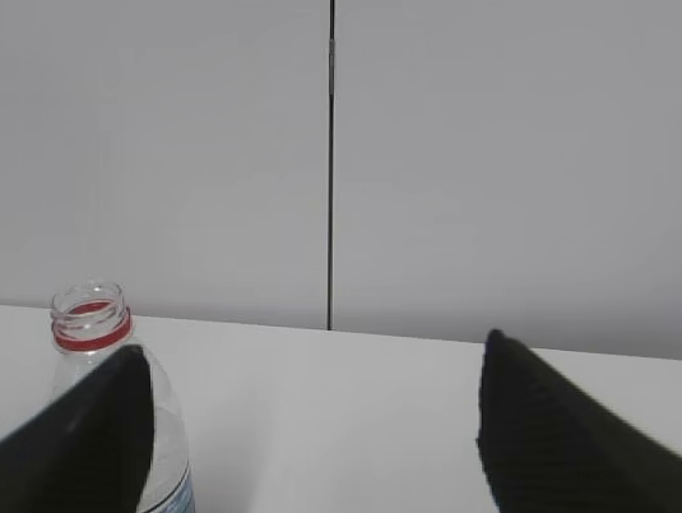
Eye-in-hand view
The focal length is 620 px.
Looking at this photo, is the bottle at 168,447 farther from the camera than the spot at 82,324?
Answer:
Yes
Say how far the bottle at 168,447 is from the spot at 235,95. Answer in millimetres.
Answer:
329
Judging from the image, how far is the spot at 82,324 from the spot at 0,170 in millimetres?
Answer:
419
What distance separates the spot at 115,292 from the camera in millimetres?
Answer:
272
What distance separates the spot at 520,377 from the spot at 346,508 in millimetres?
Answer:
368
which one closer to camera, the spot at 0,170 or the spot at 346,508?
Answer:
spot at 346,508
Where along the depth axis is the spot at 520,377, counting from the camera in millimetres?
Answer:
102
